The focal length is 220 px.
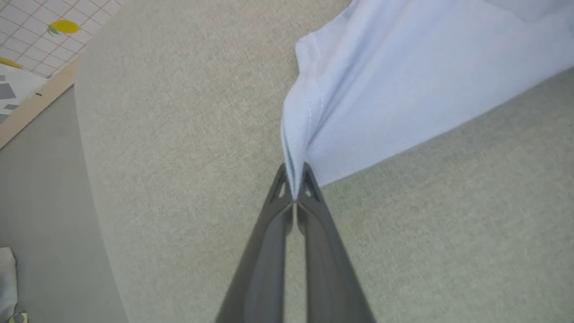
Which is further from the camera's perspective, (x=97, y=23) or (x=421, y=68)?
(x=97, y=23)

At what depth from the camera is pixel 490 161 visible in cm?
13.7

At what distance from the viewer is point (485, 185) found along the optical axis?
138mm

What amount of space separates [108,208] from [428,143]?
31.1 centimetres

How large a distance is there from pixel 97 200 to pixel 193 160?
0.498ft

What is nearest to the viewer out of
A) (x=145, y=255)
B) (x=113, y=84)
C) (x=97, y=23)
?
(x=145, y=255)

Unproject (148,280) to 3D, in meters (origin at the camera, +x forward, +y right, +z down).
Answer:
(0.204, -0.132, 0.122)

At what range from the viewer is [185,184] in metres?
0.197

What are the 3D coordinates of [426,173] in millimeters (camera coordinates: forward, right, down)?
(146, 95, 13)

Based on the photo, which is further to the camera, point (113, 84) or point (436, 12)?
point (113, 84)

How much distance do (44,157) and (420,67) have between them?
4.109 feet

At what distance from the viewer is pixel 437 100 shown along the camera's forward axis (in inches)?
5.85

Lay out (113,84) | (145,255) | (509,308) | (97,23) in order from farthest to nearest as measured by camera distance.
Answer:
1. (97,23)
2. (113,84)
3. (145,255)
4. (509,308)

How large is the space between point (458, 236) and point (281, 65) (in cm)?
17.8

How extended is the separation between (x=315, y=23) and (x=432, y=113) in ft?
0.373

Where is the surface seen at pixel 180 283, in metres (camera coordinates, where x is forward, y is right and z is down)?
(0.191, -0.094, 0.116)

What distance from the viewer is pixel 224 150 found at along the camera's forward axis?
18.8 cm

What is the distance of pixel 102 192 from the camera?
240 millimetres

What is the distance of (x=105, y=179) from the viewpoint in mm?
239

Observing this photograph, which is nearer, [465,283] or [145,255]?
[465,283]

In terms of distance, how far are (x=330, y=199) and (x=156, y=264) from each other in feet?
0.574

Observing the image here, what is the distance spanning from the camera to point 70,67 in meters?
0.746

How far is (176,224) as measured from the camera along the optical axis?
197 mm
